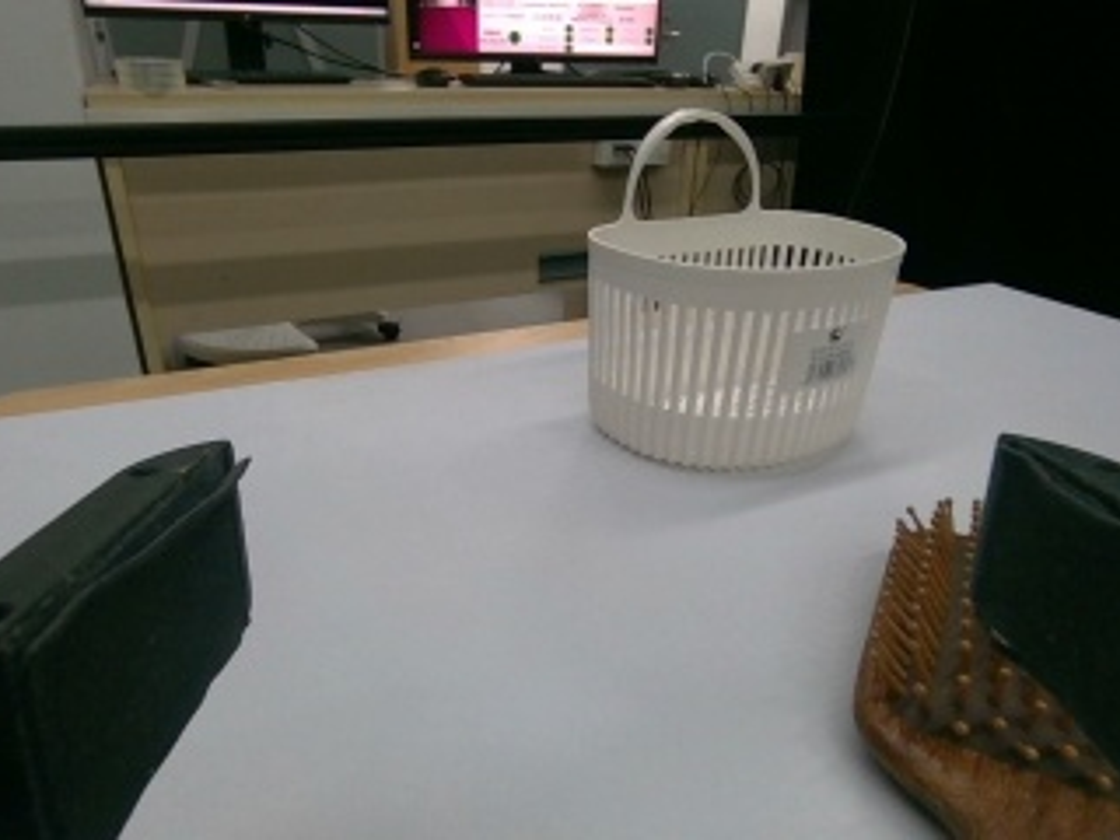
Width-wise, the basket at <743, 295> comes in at 14.2cm.
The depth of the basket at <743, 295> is 32.0cm.
